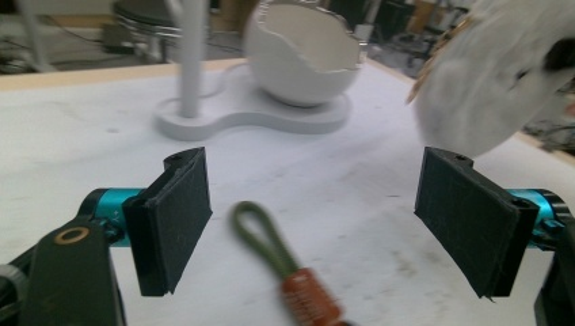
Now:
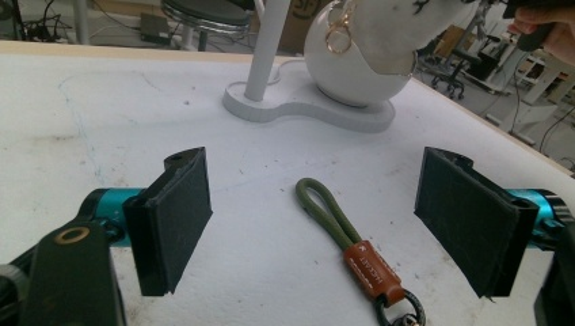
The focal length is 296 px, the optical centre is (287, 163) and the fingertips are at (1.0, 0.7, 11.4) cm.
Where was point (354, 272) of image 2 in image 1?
[289, 308]
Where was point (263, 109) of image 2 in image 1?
[198, 126]
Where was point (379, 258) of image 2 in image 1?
[318, 288]
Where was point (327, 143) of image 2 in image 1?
[274, 153]
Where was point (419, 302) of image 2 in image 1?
out of view
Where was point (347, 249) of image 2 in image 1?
[285, 280]
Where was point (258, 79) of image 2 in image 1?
[190, 93]
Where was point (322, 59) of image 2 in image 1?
[263, 61]
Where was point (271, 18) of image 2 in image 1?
[189, 21]
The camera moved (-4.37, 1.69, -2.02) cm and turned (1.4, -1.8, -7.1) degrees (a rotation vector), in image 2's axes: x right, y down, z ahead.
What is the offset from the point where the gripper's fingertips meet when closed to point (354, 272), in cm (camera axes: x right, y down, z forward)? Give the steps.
Same point in image 1: (289, 308)
Lens distortion: small
Without the rotation = (289, 308) rotated by (-1.4, 1.8, 7.1) degrees = (280, 317)
Parallax in x = 280 − 354 = -74 px
Pixels from centre = 280 − 287 = -7 px
Depth = (focal length × move right − pixels from centre × move ahead) ÷ parallax = (296 × (-4.37) − (-7) × (-2.02)) ÷ (-74) = (-1293.52 − 14.14) ÷ (-74) = -1307.66 ÷ (-74) = 17.7 cm
Right of the camera = (x − centre x) × depth ÷ focal length = (354 − 287) × 17.7 ÷ 296 = 4.0 cm
Down from the camera = (y − centre y) × depth ÷ focal length = (272 − 163) × 17.7 ÷ 296 = 6.5 cm
Offset = (right, down, depth) − fingertips = (4.0, 6.5, 17.7) − (1.0, 0.7, 11.4) = (3.0, 5.8, 6.3) cm
Between the fingers? no
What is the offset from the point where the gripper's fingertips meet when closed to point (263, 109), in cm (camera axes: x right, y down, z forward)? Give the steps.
Same point in image 1: (198, 126)
Lens distortion: small
Without the rotation = (198, 126) rotated by (-1.4, 1.8, 7.1) degrees = (213, 124)
Parallax in x = 213 − 263 = -50 px
Pixels from centre = 213 − 287 = -74 px
Depth = (focal length × move right − pixels from centre × move ahead) ÷ parallax = (296 × (-4.37) − (-74) × (-2.02)) ÷ (-50) = (-1293.52 − 149.48) ÷ (-50) = -1443 ÷ (-50) = 28.9 cm
Right of the camera = (x − centre x) × depth ÷ focal length = (263 − 287) × 28.9 ÷ 296 = -2.3 cm
Down from the camera = (y − centre y) × depth ÷ focal length = (109 − 163) × 28.9 ÷ 296 = -5.3 cm
Offset = (right, down, depth) − fingertips = (-2.3, -5.3, 28.9) − (1.0, 0.7, 11.4) = (-3.3, -6.0, 17.5) cm
Between the fingers? no
